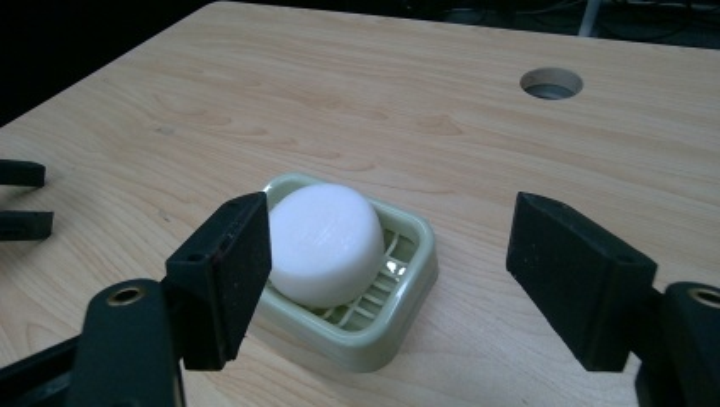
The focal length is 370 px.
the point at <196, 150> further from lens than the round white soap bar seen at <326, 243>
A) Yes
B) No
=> A
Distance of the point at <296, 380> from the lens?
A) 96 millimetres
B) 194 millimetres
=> B
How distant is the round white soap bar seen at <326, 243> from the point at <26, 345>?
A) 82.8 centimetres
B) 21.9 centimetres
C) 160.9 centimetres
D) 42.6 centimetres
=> B
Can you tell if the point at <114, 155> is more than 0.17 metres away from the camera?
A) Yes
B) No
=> A
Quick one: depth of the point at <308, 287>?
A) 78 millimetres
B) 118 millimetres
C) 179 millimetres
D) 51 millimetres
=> C
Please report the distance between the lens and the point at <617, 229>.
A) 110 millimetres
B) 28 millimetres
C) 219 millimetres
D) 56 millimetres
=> C
